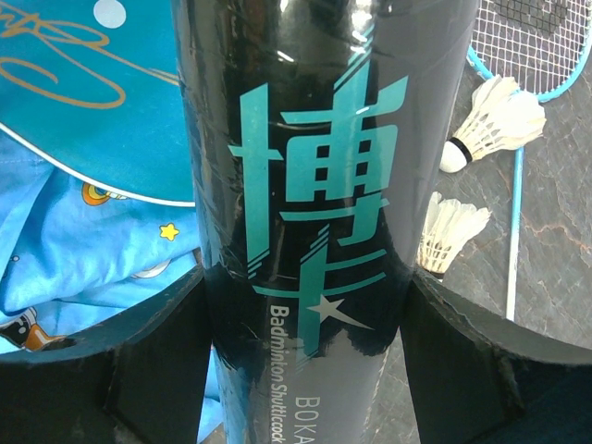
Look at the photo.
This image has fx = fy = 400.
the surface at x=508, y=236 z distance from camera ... 37.3 centimeters.
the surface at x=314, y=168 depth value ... 7.9 centimeters.
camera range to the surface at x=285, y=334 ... 10.4 centimeters.
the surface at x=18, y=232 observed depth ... 23.3 centimeters.
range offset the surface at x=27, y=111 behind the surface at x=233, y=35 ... 17.3 centimeters.
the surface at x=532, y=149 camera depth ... 37.9 centimeters.
